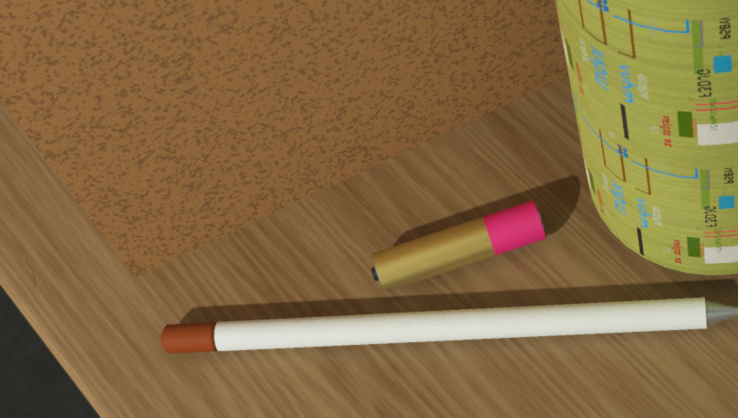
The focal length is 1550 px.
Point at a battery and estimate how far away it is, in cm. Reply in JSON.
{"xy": [458, 246], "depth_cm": 39.3}
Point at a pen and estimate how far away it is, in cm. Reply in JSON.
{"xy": [446, 325], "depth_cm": 38.6}
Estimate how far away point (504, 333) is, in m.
0.384
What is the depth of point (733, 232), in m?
0.359
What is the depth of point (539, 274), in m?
0.396
